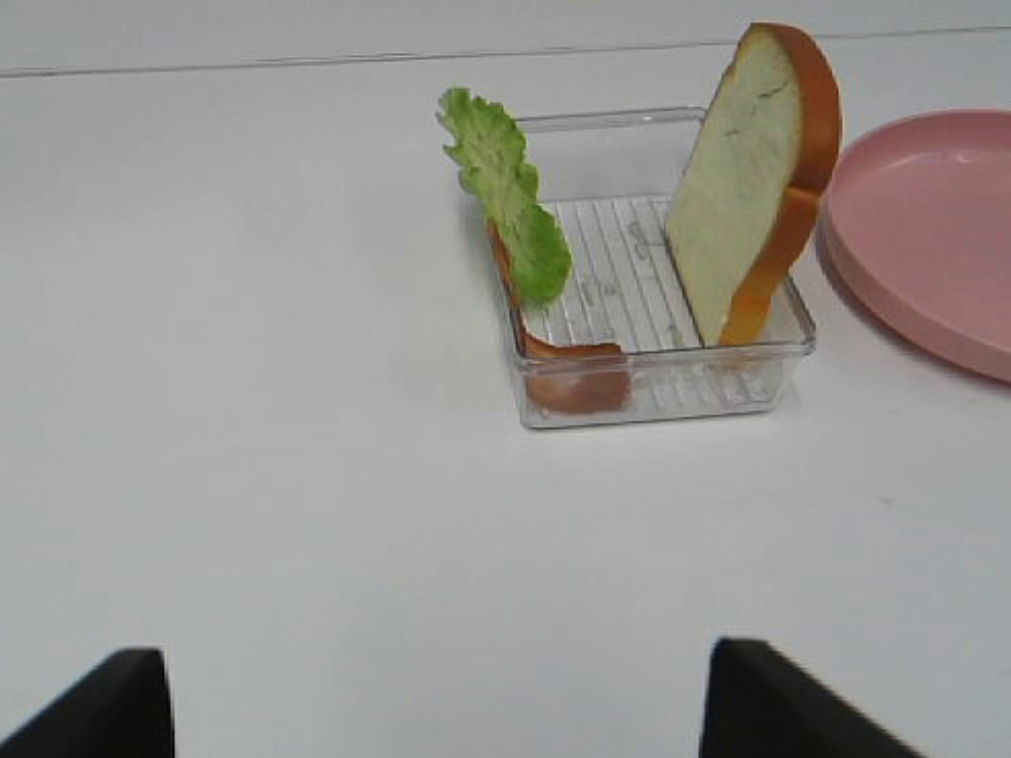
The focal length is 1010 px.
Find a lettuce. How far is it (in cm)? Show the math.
Location: (500, 175)
Edge pixels: (460, 88), (553, 298)
Span in the image = sqrt((553 - 460)^2 + (298 - 88)^2) = 230 px
Real span ≈ 11.7 cm
Depth = focal length * real span / span in the image = 1010 * 11.7 / 230 = 51.4 cm
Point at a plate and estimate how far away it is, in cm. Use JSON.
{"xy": [956, 214], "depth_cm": 56.9}
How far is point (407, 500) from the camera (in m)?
0.447
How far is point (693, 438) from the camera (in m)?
0.471
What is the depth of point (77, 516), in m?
0.441
